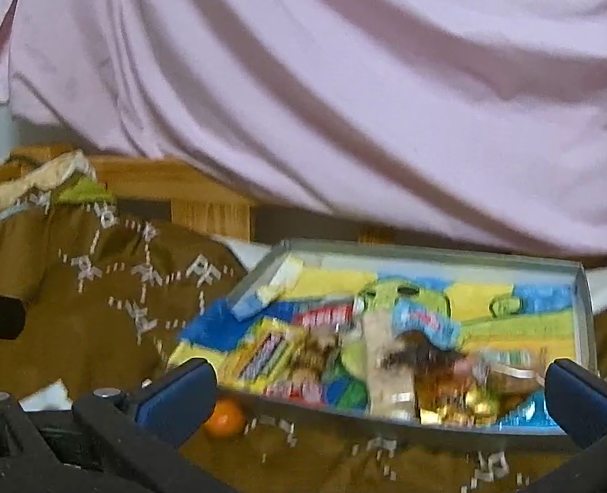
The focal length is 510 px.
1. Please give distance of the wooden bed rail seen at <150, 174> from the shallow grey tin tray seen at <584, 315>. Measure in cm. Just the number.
57.7
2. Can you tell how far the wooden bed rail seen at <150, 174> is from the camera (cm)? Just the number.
69.2
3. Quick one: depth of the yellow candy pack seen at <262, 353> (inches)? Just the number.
18.5
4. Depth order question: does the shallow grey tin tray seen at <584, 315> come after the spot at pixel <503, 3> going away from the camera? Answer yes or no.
no
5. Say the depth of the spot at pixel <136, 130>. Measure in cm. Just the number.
72.1
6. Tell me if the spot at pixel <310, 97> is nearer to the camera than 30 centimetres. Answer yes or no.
no
